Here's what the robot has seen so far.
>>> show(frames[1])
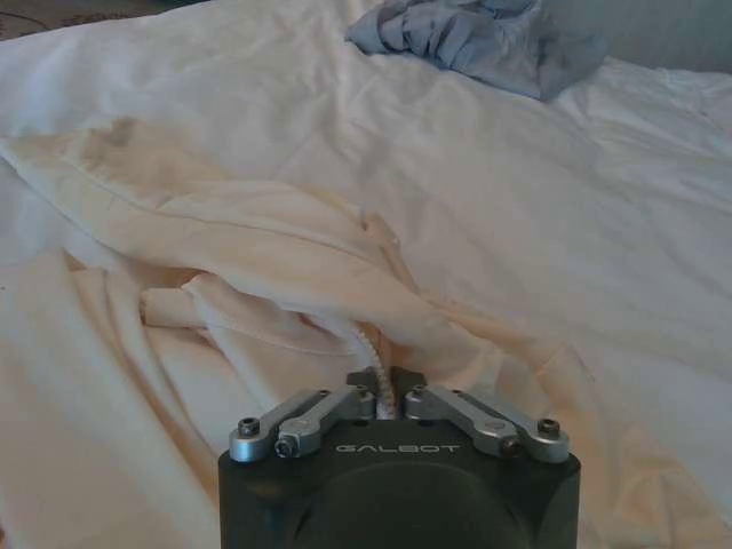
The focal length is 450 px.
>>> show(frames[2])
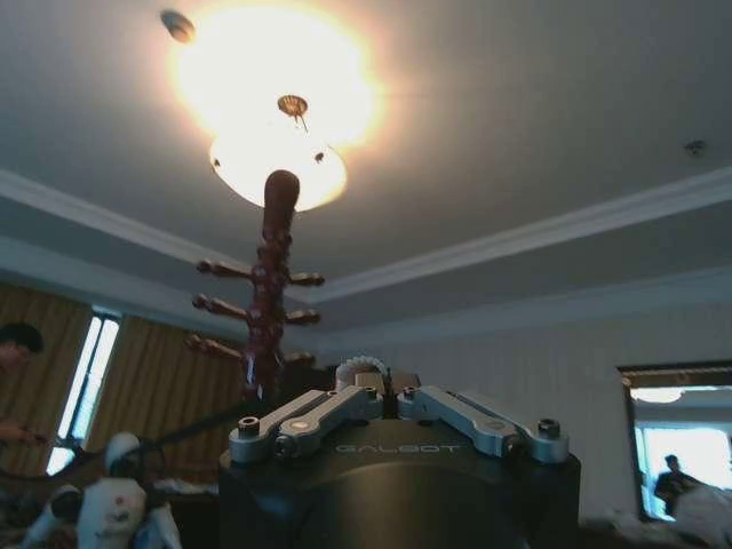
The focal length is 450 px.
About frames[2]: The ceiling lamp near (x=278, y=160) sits 175 centimetres from the camera.
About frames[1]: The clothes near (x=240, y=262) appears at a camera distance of 26 centimetres.
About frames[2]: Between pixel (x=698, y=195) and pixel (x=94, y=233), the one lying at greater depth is pixel (x=94, y=233).
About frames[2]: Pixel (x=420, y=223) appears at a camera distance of 297 centimetres.
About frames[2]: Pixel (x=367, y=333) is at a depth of 507 centimetres.
